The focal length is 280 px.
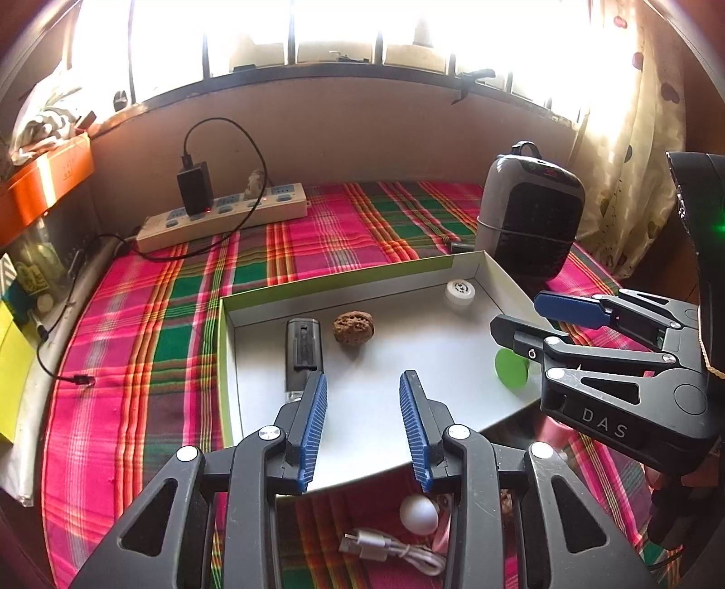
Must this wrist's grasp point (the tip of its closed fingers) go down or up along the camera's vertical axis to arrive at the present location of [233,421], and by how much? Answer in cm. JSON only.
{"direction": "down", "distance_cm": 3.3}

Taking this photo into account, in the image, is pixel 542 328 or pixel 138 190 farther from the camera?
pixel 138 190

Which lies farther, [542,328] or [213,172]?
[213,172]

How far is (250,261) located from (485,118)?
0.499 metres

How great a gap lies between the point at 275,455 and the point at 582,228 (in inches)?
32.46

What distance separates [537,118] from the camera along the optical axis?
16.62 inches

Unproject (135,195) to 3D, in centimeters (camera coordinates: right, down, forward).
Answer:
(-39.1, -19.3, 33.3)

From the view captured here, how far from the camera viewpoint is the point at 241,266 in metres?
0.280

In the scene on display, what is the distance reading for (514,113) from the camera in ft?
1.343

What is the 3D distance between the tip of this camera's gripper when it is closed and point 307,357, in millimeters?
59

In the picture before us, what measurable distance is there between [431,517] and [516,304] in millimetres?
187

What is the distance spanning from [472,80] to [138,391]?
0.650 metres

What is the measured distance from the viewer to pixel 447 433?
76mm

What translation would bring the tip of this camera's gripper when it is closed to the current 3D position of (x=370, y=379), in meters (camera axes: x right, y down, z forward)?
(0.005, 0.015, 0.061)

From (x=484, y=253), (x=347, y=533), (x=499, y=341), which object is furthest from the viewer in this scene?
(x=484, y=253)

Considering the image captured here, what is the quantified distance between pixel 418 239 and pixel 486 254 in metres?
0.098

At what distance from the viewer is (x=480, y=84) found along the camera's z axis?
364 millimetres

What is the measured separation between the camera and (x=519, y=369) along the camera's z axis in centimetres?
17.2

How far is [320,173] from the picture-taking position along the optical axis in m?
0.434

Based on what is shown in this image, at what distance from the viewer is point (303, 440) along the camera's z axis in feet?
0.245

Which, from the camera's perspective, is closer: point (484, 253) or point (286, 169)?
point (484, 253)

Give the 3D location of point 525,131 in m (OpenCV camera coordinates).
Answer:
(0.354, -0.384, 0.442)

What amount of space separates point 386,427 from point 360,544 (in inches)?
3.09

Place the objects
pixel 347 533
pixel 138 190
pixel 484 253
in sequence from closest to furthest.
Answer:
pixel 347 533 → pixel 484 253 → pixel 138 190

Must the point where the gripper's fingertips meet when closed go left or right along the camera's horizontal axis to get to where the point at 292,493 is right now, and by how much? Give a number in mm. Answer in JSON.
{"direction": "left", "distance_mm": 20}

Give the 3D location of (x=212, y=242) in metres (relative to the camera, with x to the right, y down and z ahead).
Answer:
(-0.196, -0.085, 0.318)

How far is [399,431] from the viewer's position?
165mm
